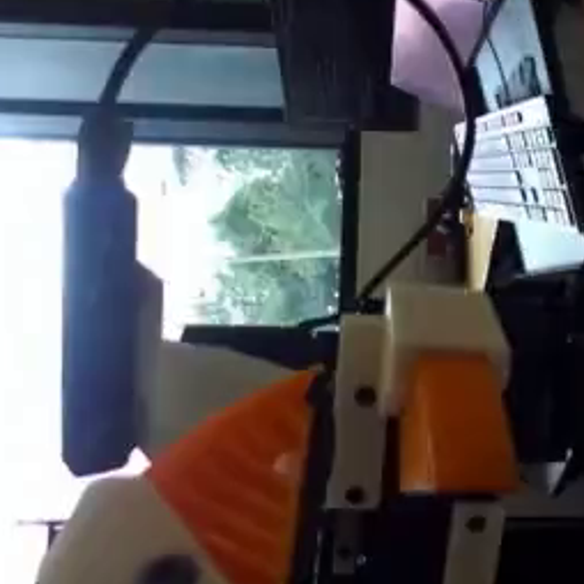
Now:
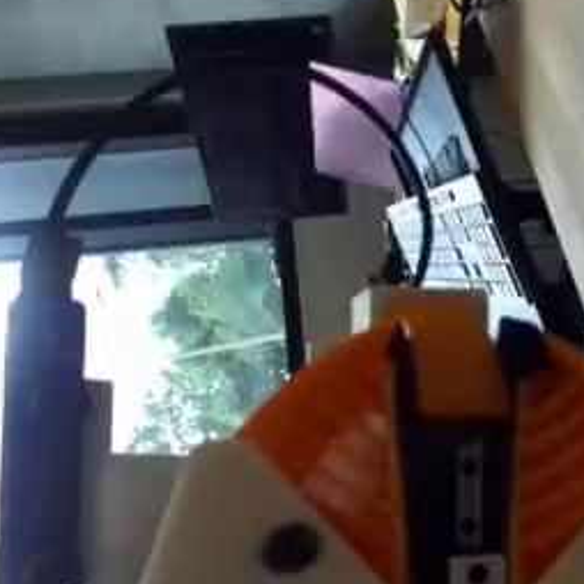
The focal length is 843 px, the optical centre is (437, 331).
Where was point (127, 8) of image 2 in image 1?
out of view
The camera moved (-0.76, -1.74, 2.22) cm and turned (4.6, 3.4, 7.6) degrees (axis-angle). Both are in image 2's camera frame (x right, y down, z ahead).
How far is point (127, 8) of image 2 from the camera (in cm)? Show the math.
In image 1: out of view, so can't triangulate
Estimated depth ≈ 342.2 cm
